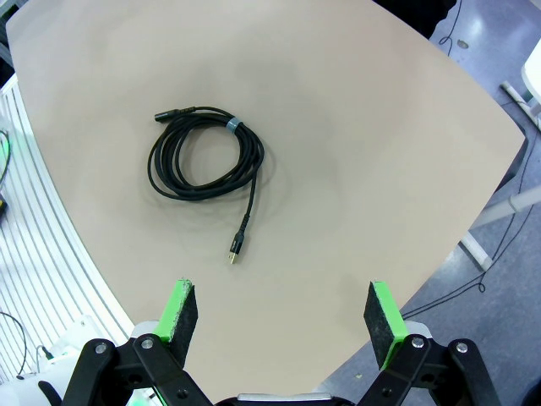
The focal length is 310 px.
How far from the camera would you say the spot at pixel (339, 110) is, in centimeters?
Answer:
38.0 centimeters.
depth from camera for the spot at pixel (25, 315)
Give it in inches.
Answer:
19.3 inches.
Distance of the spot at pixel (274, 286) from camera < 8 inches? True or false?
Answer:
False.
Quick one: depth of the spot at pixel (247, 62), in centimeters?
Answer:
40.8 centimeters.
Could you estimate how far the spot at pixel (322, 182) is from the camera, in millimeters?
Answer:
359 millimeters.
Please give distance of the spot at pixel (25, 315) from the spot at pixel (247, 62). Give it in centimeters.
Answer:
68.2 centimeters.
